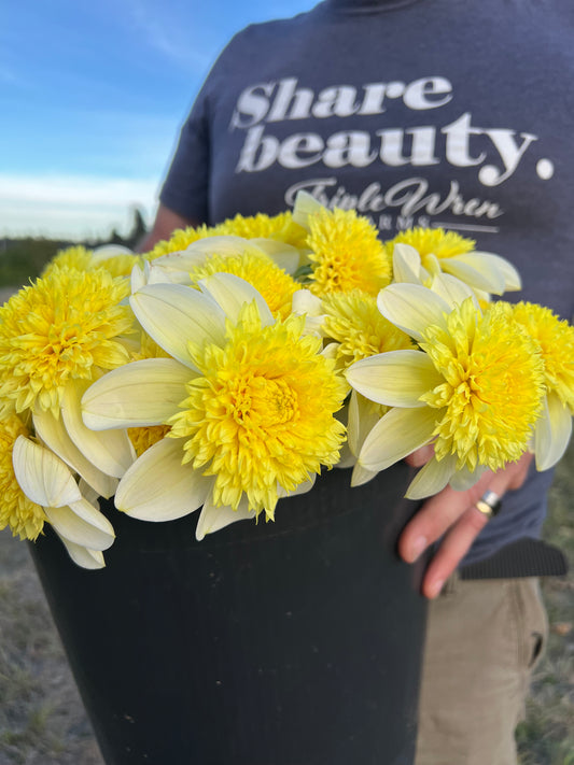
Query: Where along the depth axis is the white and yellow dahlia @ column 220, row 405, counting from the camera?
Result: 34.9 cm
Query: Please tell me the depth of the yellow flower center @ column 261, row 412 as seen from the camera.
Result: 35.5 cm
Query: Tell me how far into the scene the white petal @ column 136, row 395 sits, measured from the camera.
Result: 36.3 cm
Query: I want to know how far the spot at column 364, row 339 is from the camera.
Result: 39.4 cm
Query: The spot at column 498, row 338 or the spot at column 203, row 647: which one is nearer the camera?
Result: the spot at column 498, row 338
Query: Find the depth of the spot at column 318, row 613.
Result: 46.2 cm
